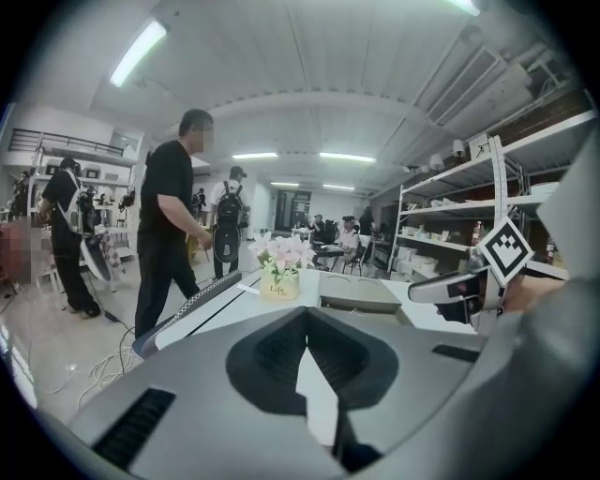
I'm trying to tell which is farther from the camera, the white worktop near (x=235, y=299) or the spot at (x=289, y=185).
The spot at (x=289, y=185).
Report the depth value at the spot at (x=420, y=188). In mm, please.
1828 mm.
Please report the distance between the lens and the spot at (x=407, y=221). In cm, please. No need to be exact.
242 cm.
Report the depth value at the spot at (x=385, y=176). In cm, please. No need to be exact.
394 cm.
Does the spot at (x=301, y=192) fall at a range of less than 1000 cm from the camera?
Yes.
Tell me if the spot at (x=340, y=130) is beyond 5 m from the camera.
No.
